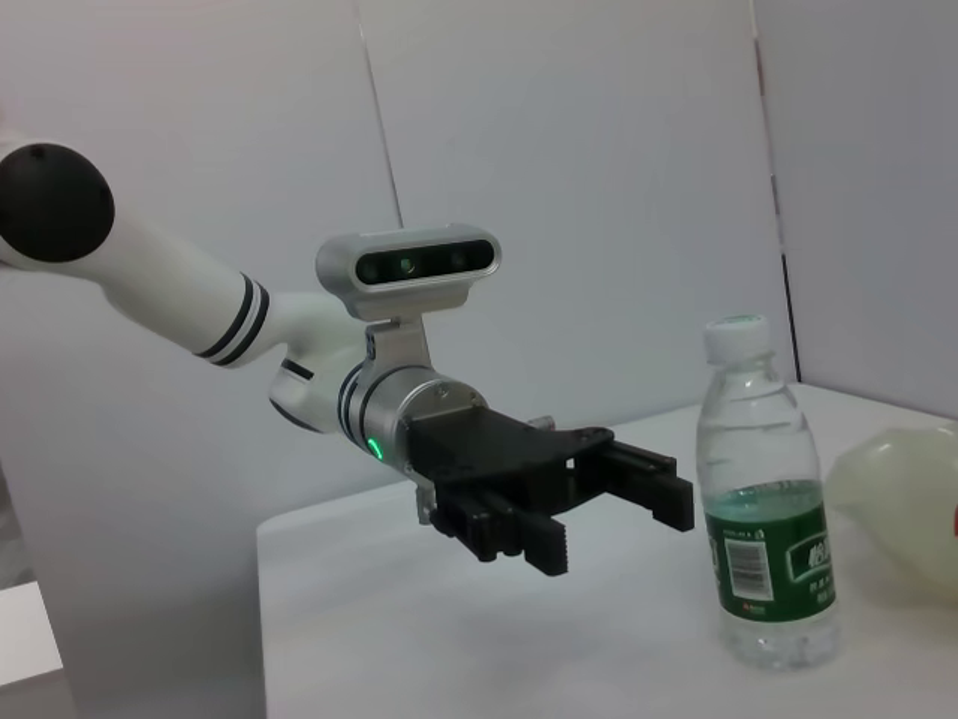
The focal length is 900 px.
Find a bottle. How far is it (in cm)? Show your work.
Pixel: (767, 517)
Opposite edges: (735, 318), (787, 670)
Size in pixels = √((787 − 735)² + (670 − 318)²) = 356 px
Actual size ≈ 17.9 cm
Depth = focal length × actual size / size in pixels = 900 × 17.9 / 356 = 45.3 cm
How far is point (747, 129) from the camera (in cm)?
96.7
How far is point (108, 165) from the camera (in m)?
0.822
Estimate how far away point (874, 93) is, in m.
0.803
